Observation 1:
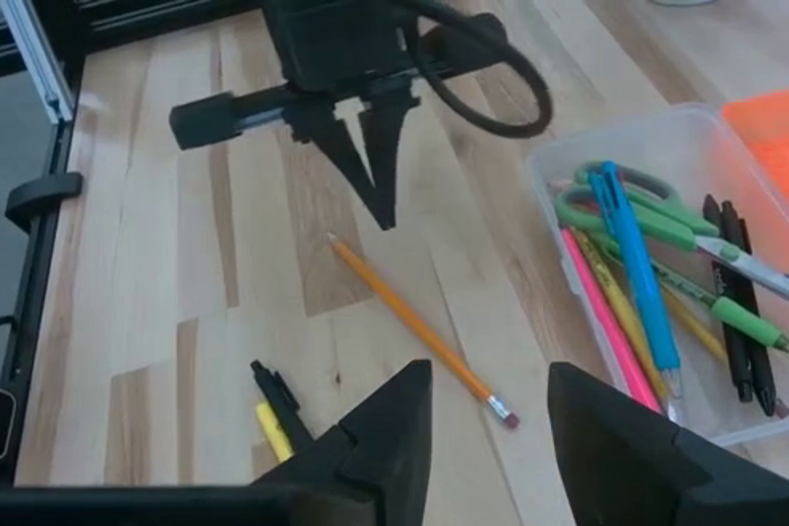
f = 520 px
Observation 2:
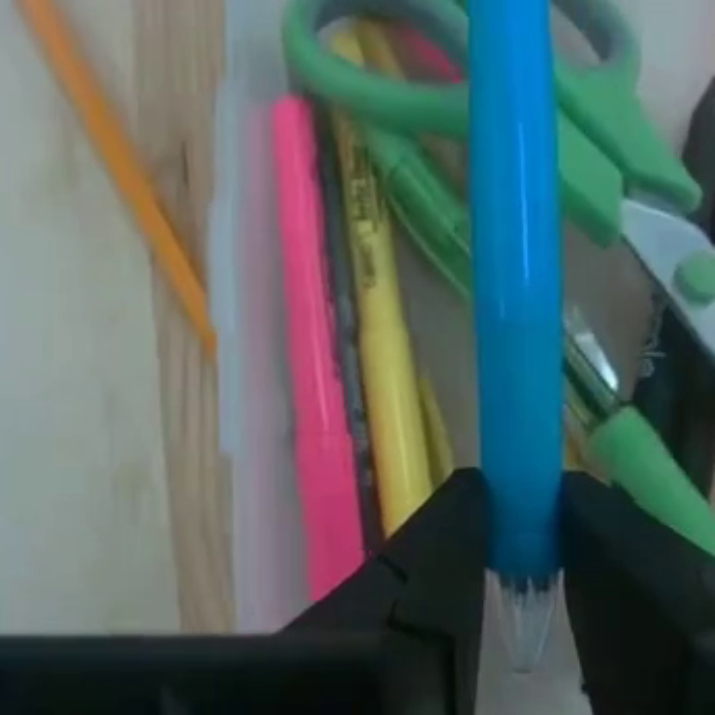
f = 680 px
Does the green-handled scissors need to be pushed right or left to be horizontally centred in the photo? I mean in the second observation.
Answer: left
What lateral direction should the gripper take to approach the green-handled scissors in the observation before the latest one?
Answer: right
